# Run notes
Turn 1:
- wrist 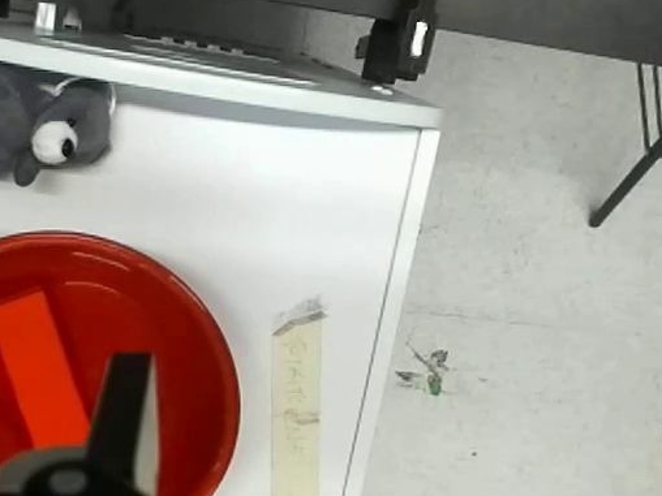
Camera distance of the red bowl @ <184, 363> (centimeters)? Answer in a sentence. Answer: Seen from the camera, the red bowl @ <184, 363> lies at a depth of 43.8 cm.
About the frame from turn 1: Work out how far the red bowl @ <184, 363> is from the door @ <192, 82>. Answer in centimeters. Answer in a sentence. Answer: distance from the red bowl @ <184, 363> to the door @ <192, 82> is roughly 13.2 cm
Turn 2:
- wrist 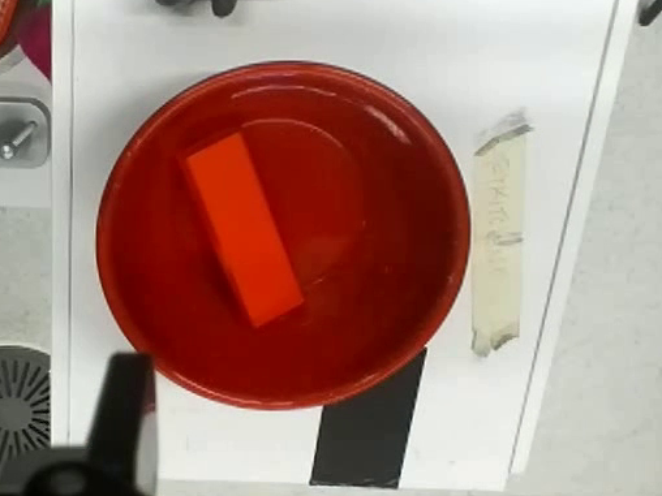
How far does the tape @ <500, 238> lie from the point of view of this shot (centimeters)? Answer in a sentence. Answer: The tape @ <500, 238> lies at roughly 46.9 cm from the camera.
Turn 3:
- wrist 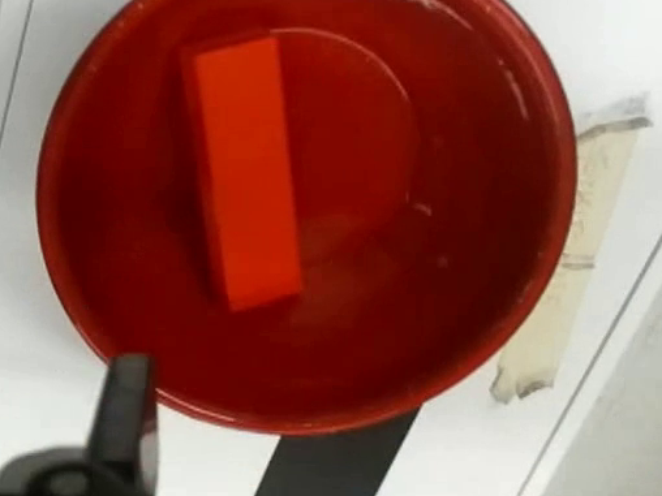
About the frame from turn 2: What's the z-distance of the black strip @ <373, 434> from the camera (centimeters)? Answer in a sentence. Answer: The black strip @ <373, 434> has a depth from the camera of 49.7 cm.
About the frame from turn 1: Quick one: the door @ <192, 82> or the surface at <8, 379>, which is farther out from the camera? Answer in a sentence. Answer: Between the surface at <8, 379> and the door @ <192, 82>, the greater distance from the camera belongs to the surface at <8, 379>.
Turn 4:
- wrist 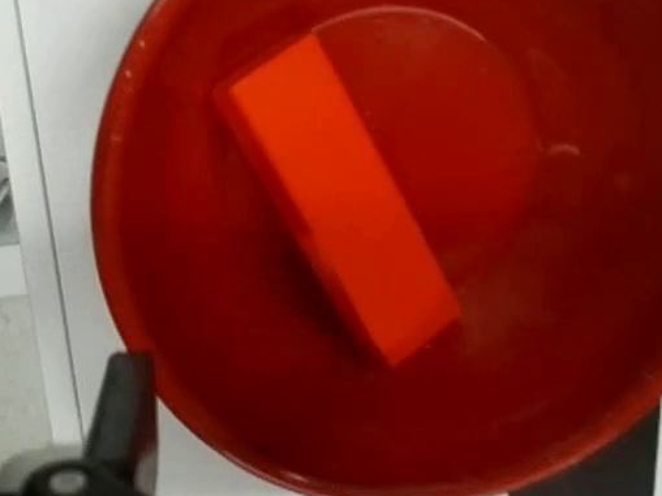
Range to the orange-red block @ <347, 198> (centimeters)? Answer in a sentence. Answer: The estimated depth of the orange-red block @ <347, 198> from the camera is 24.4 cm.
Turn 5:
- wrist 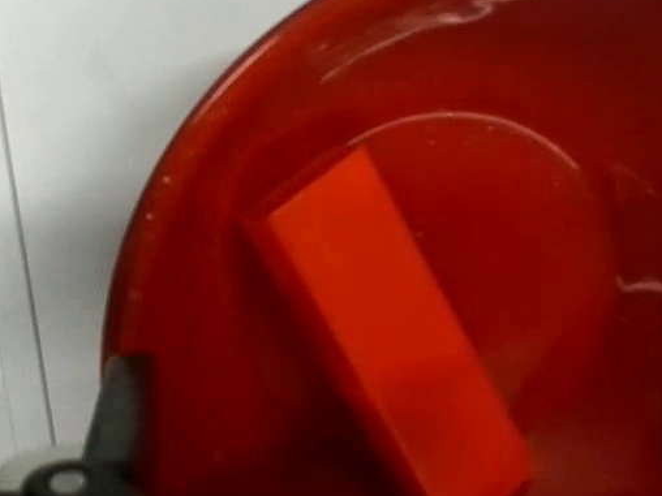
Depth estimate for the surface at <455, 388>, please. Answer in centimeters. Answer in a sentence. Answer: Relative to the camera, the surface at <455, 388> sits at a depth of 20.8 cm.
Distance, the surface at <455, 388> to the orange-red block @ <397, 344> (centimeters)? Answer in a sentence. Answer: The orange-red block @ <397, 344> lies at a distance from the surface at <455, 388> of about 1.7 cm.
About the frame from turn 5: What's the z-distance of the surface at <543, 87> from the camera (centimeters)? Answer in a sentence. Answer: The surface at <543, 87> sits 20.6 cm from the camera.
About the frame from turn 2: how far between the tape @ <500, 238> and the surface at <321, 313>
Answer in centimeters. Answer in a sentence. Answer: As the crow flies, the tape @ <500, 238> to the surface at <321, 313> is 9.5 cm.
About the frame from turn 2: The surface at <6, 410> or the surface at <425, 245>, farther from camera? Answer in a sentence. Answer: Seen from the camera, of the surface at <6, 410> and the surface at <425, 245> the further one is the surface at <6, 410>.
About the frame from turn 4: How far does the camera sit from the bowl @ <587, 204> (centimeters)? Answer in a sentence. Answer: Judging by eye, the bowl @ <587, 204> is 25.9 cm from the camera.
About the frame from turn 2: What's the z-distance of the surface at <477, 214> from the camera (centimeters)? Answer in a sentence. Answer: Measured from the camera, the surface at <477, 214> is 46.3 cm away.
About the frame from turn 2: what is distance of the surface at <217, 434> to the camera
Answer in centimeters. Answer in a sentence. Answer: The surface at <217, 434> lies at roughly 48.9 cm from the camera.
